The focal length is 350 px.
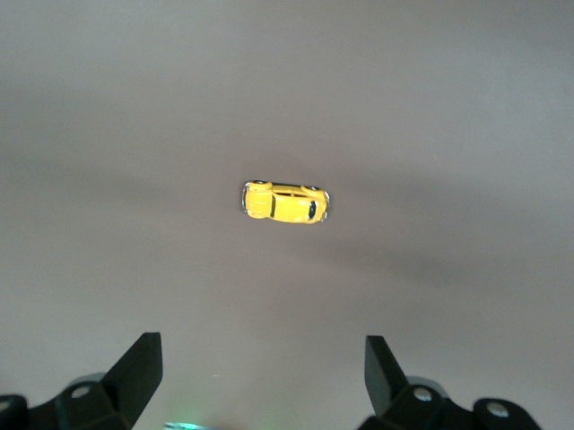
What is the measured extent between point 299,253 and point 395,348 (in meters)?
0.228

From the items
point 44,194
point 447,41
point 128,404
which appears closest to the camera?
point 128,404

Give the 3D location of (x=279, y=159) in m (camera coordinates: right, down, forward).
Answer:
(-0.013, -0.074, 0.447)

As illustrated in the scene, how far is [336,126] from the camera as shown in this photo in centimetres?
43.2

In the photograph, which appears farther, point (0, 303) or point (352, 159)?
point (0, 303)

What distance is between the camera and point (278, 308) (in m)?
0.526

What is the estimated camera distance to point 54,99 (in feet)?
1.388

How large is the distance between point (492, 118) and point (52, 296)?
0.666 m

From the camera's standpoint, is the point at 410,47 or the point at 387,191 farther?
the point at 387,191

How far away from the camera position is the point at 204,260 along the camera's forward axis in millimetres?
499

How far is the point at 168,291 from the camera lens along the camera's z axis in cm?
51.8

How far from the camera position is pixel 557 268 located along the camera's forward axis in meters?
0.496

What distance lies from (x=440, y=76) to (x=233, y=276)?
0.377 meters

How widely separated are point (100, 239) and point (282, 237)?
0.258m

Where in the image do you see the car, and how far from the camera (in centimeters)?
[285, 202], 43.0 centimeters

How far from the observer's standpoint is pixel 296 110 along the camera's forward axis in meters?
0.426

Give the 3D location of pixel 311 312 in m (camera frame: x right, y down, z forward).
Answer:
(0.034, 0.146, 0.528)

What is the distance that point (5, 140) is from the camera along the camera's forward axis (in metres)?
0.441
